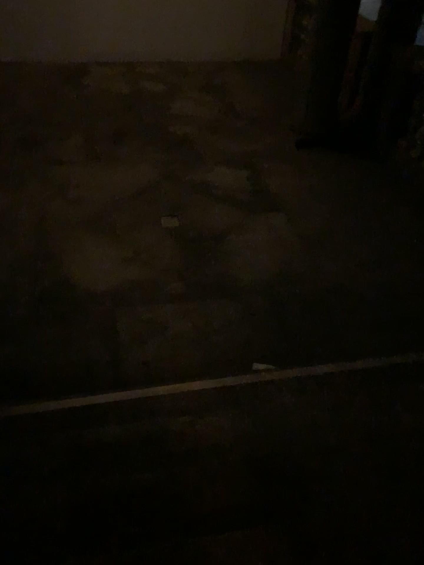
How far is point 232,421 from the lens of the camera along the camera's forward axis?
6.88 ft

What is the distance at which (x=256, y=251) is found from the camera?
3.57m

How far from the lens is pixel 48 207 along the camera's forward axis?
3883 mm

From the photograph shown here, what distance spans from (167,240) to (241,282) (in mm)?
716

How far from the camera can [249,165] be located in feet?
15.3

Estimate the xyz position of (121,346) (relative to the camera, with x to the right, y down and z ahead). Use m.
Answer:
(-0.53, 0.42, 2.77)

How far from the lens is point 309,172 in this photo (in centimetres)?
463

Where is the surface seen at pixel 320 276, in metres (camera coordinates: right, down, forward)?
(0.80, 0.00, 3.40)

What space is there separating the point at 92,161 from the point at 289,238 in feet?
6.98

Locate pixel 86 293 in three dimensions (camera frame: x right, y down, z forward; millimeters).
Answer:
(-832, 114, 3107)

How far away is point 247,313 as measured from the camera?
305 cm

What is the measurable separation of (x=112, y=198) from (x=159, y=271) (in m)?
1.07

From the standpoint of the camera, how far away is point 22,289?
312cm

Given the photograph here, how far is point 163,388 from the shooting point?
2.44 m

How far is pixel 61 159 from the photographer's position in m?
4.55
